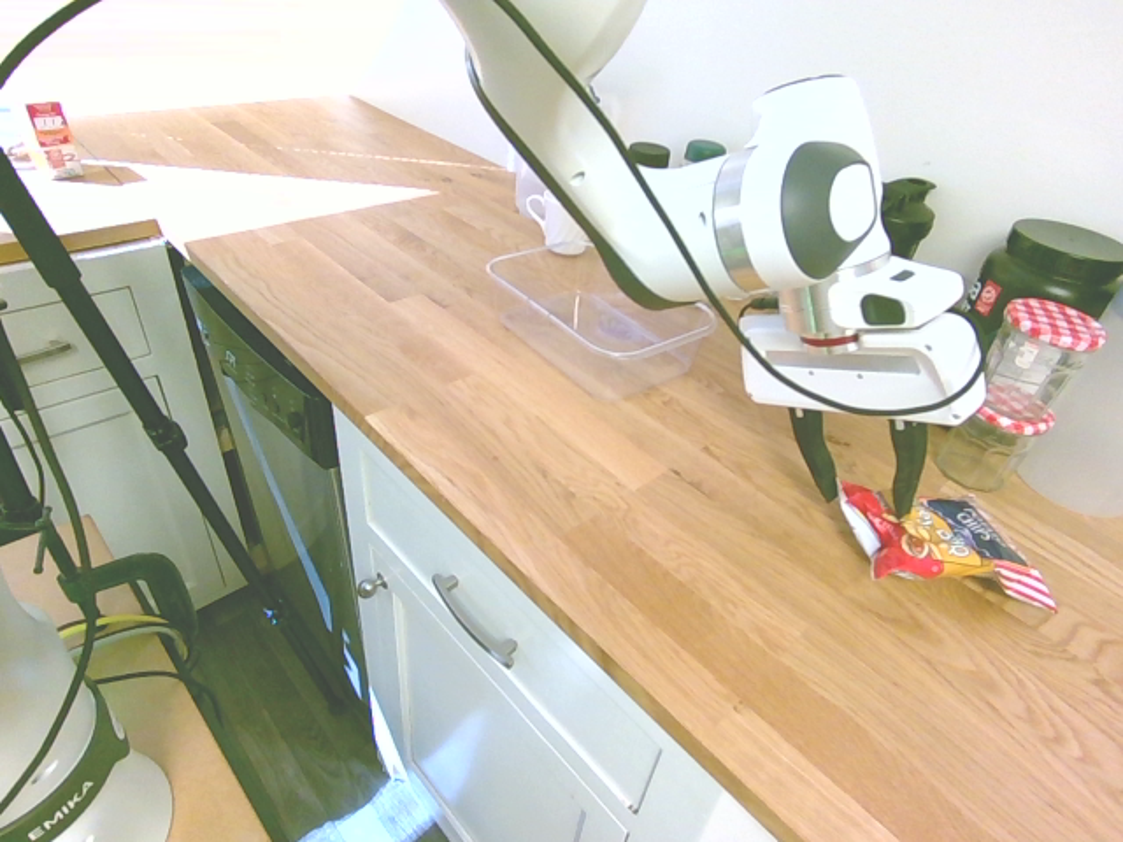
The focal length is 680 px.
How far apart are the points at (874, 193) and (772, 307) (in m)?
0.15
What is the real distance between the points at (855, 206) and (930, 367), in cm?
13.6
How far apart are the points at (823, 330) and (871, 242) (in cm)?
6.9
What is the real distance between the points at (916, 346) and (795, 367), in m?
0.11
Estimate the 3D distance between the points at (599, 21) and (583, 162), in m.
0.13
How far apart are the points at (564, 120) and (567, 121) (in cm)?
0.7
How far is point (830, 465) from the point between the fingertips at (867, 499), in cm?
4.3
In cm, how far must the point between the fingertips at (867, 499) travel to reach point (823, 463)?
4.7
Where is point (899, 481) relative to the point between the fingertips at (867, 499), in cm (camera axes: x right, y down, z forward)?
0.4, -2.0, -4.7
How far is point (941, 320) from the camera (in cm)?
47.4
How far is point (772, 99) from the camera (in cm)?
46.3
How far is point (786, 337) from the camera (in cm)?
57.1
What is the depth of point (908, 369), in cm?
49.5
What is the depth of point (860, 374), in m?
0.53
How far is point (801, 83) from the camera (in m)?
0.46
